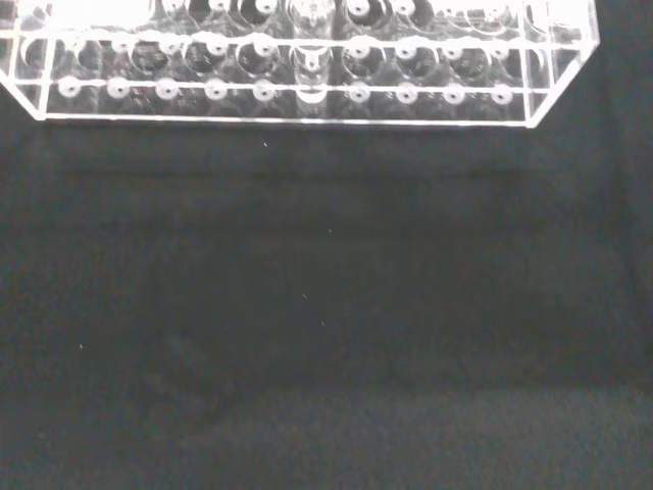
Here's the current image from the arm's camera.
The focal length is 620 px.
| the spot at (x=372, y=196) observed depth | 30.4 centimeters |
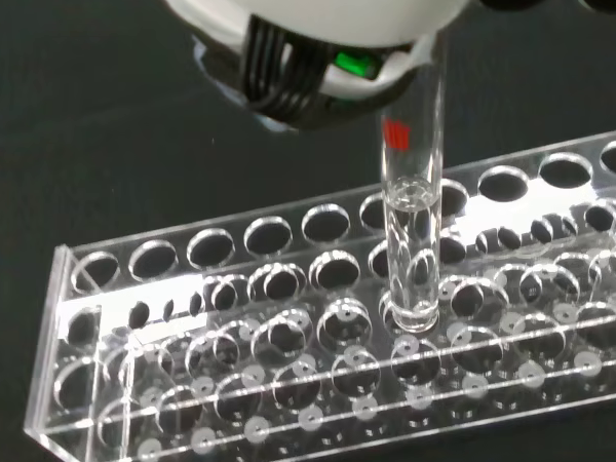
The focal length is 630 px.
| the spot at (x=394, y=193) observed depth | 17.4 centimeters |
